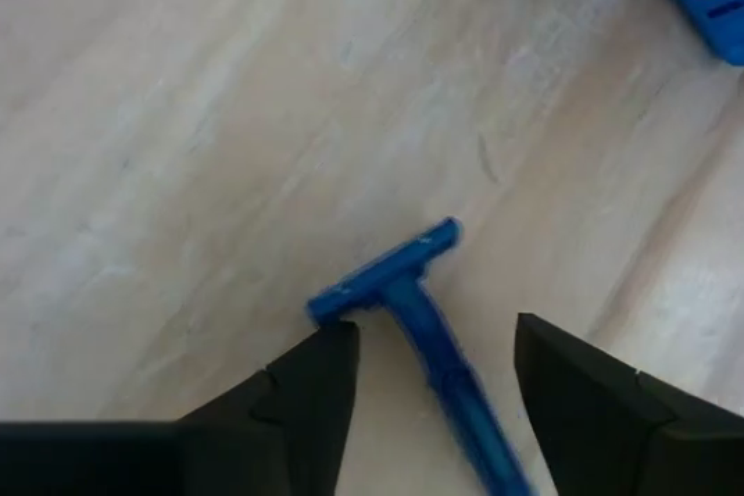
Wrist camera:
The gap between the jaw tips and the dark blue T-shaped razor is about two centimetres.
